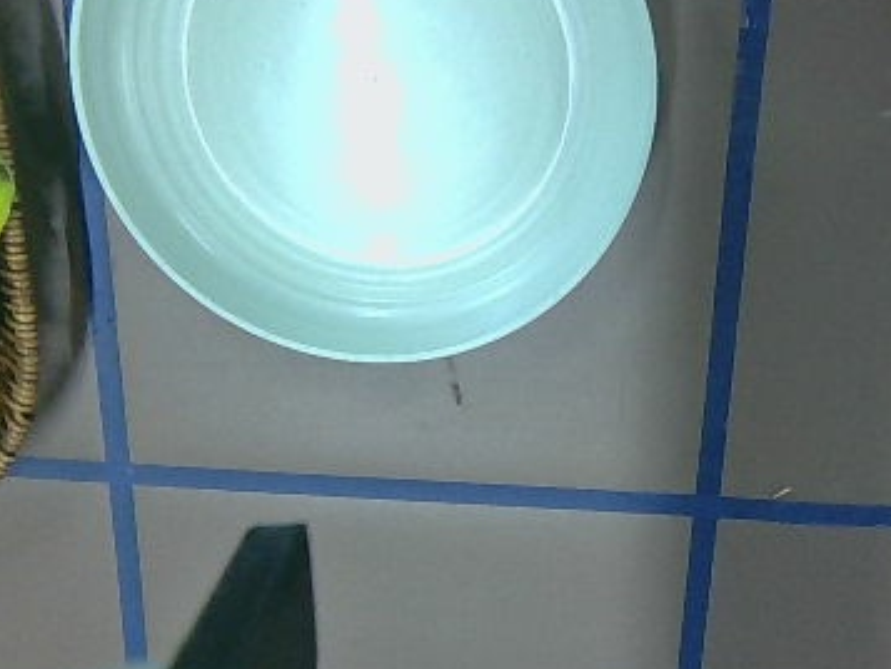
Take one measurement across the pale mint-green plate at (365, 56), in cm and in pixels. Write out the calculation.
True size ≈ 19.5 cm
Opposite edges: (71, 67), (655, 67)
Size in the image = 655 - 71 = 584 px
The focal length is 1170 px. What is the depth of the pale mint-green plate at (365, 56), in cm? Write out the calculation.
Distance from the camera = focal length · true size / size in the image = 1170 · 19.5 / 584 = 39.1 cm
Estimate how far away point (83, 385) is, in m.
0.46
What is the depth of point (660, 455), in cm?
46.2
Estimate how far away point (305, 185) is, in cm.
41.9
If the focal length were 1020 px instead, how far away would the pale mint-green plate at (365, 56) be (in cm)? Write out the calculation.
Distance from the camera = focal length · true size / size in the image = 1020 · 19.5 / 584 = 34.1 cm
